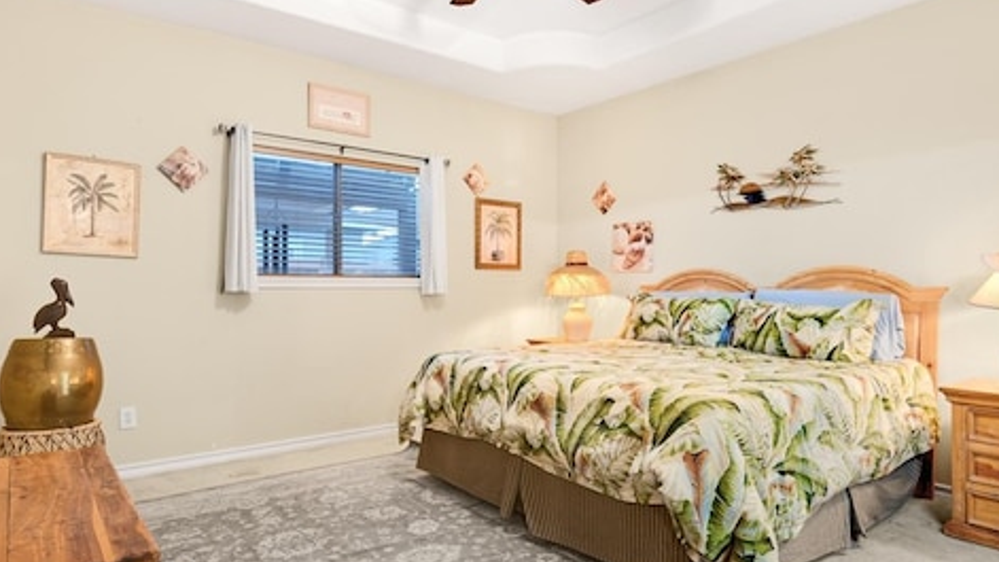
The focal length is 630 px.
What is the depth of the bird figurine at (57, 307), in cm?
276.8
